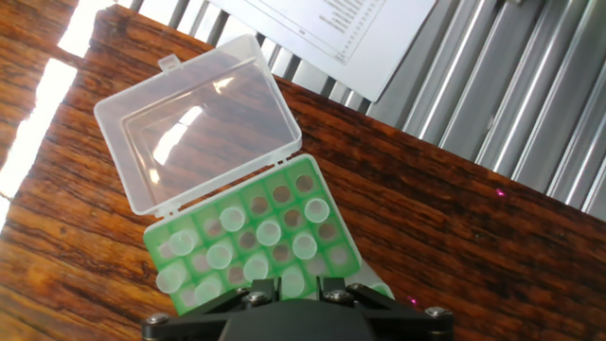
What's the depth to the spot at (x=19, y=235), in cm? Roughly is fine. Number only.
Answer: 41
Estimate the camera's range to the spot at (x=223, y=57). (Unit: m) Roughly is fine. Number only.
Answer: 0.32
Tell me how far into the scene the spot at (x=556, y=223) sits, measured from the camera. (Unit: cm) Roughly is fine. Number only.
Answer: 42
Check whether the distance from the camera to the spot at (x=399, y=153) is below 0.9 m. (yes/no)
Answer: Yes
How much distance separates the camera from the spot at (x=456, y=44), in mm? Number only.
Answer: 417
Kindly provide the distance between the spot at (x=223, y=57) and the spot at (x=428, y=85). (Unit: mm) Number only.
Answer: 206
